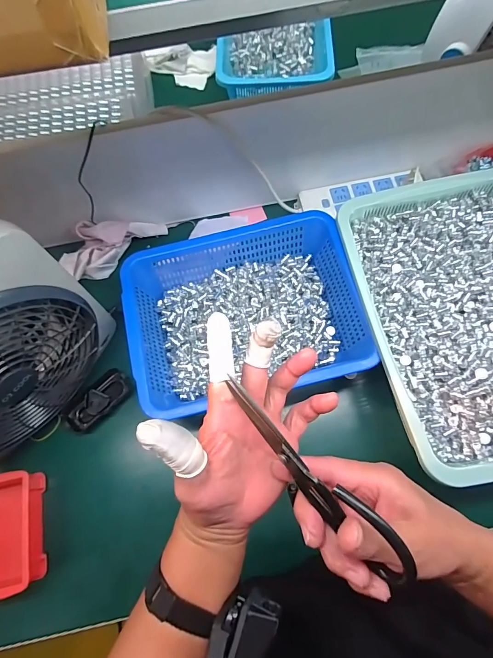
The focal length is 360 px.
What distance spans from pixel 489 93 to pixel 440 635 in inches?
33.00

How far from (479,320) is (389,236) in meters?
0.189

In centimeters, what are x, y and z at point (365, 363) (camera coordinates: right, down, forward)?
(16.3, 4.8, 49.6)

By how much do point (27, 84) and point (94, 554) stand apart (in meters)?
0.936

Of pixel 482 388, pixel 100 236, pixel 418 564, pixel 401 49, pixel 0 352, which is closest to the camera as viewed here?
pixel 418 564

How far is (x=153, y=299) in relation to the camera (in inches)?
24.40

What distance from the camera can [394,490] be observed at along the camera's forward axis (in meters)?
0.274

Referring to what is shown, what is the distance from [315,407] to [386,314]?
1.015ft

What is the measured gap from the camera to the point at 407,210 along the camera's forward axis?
0.594 meters

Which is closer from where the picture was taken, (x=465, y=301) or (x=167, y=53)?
(x=465, y=301)

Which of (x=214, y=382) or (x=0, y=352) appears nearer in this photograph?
(x=214, y=382)

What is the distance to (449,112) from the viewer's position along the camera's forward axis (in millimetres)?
698

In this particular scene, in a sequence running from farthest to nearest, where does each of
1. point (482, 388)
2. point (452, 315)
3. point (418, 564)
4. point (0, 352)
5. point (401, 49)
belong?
point (401, 49) > point (452, 315) > point (482, 388) > point (0, 352) > point (418, 564)

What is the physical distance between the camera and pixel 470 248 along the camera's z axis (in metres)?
0.580

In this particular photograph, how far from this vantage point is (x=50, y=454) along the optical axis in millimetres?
599

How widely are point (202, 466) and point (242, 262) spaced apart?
44.4cm

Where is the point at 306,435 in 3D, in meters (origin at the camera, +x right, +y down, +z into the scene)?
(0.106, 0.189, 0.640)

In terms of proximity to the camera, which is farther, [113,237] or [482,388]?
[113,237]

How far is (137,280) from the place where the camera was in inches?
22.76

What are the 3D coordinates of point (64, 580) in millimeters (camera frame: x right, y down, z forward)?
(-299, 412, 593)

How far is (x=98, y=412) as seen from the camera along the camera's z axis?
1.927 ft

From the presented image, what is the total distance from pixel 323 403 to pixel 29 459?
1.714ft

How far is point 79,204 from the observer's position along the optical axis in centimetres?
74.8
